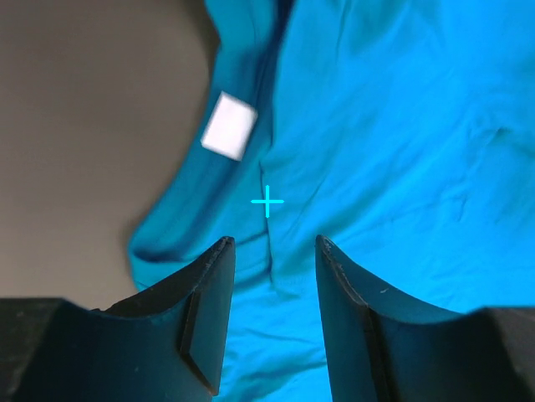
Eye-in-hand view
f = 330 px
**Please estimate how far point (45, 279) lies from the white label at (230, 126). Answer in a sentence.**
The segment joining point (45, 279) and the white label at (230, 126) has a length of 11.7 cm.

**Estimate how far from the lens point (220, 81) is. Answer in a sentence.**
The picture puts point (220, 81) at a depth of 15.3 cm.

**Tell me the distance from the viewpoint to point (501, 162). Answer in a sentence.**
The z-distance from the camera to point (501, 162) is 25.9 cm.

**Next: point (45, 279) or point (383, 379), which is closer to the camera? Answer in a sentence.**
Between point (45, 279) and point (383, 379), the lens is nearest to point (383, 379).

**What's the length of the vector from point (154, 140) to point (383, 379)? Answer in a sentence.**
Point (154, 140) and point (383, 379) are 13.4 cm apart.

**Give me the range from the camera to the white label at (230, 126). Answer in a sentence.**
The camera sees the white label at (230, 126) at a depth of 15.7 cm.

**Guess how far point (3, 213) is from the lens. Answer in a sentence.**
The distance between the lens and point (3, 213) is 13.9 cm.

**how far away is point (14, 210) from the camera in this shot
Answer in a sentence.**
Along the camera's viewing axis, point (14, 210) is 14.1 cm out.

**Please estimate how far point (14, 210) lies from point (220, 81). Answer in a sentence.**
Between point (14, 210) and point (220, 81), the distance is 10.7 cm.

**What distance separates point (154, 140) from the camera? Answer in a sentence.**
In camera coordinates, point (154, 140) has a depth of 15.2 cm.

